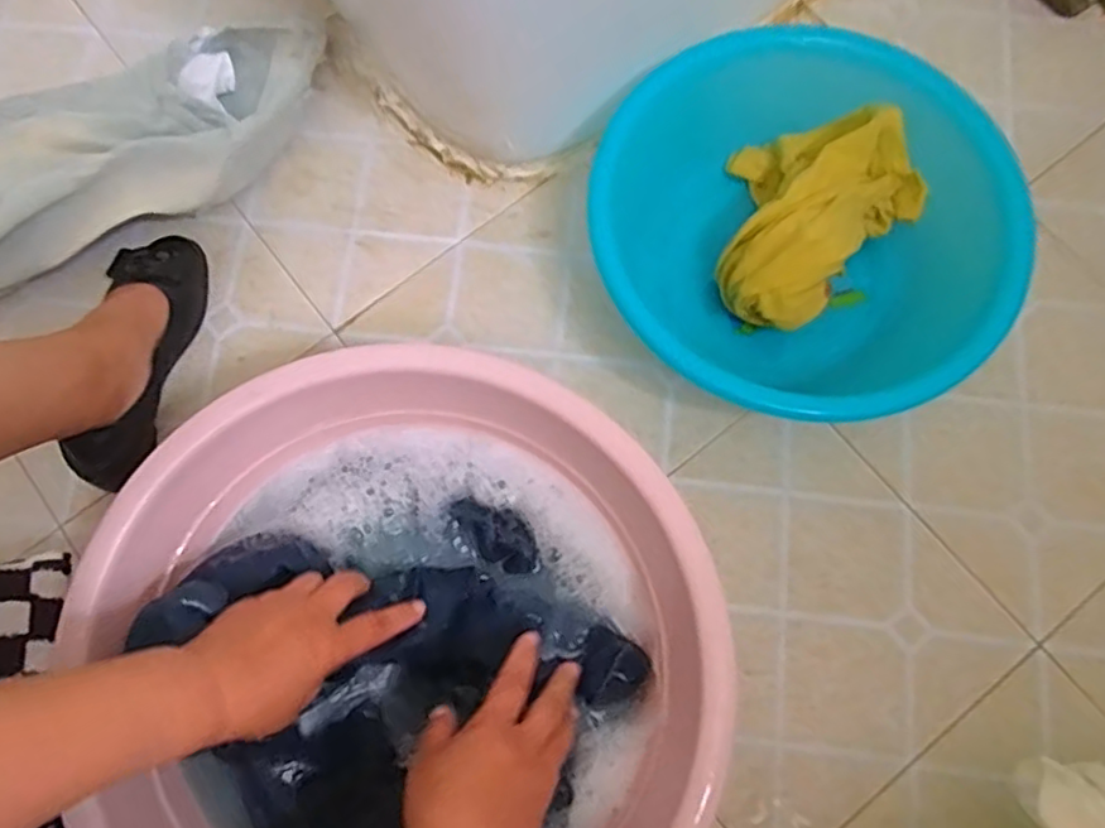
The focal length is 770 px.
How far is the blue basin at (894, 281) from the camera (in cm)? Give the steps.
Edge pixels: (586, 223), (1034, 223)
Physical span: about 39.5 cm
Span in the image = 1034 - 586 = 448 px
Depth = focal length * physical span / span in the image = 770 * 39.5 / 448 = 67.9 cm
